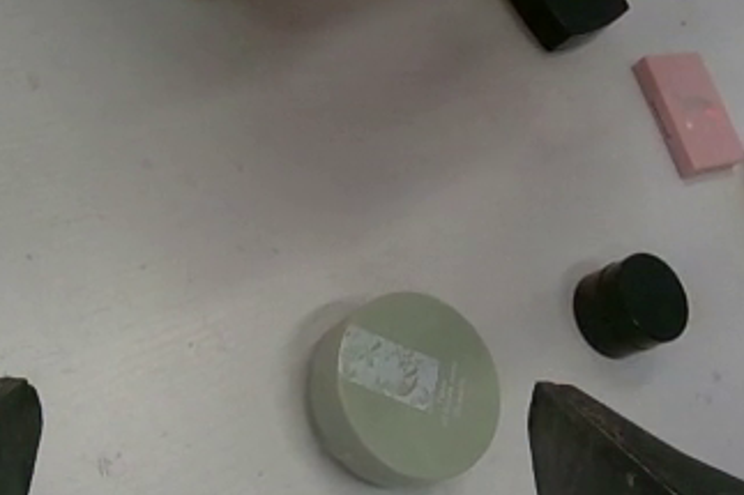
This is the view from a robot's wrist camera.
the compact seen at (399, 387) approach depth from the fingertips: 11.4 centimeters
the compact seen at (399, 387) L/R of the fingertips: Right
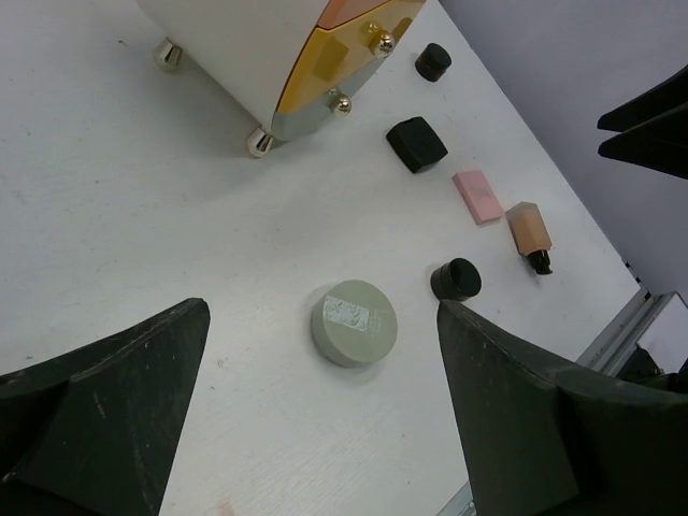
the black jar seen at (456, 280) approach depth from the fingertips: 18.6 centimeters
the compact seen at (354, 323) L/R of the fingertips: Right
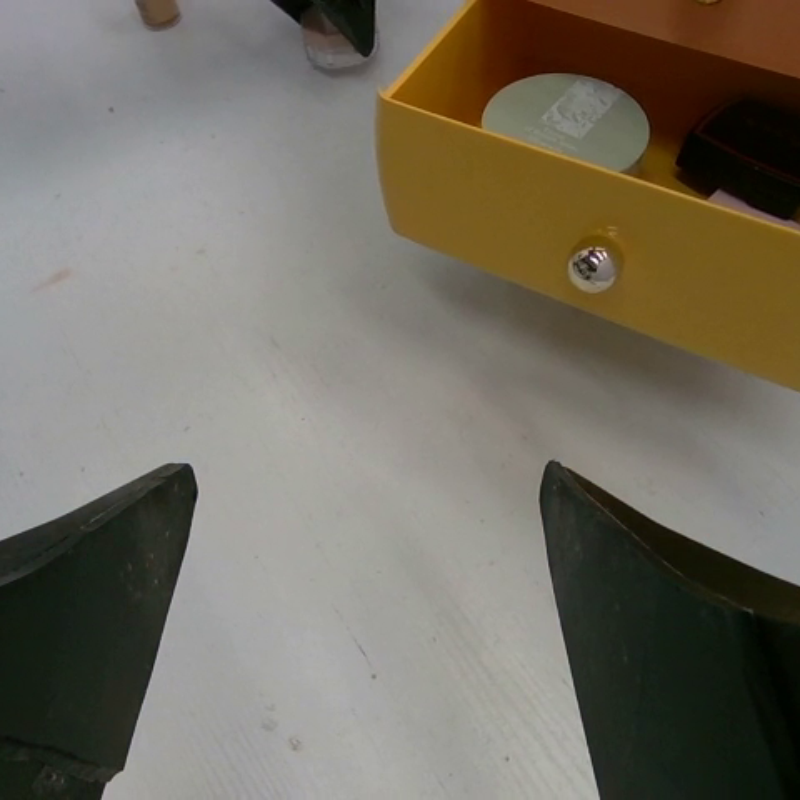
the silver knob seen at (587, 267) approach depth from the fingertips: 13.2 centimeters
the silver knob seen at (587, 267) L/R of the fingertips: Right
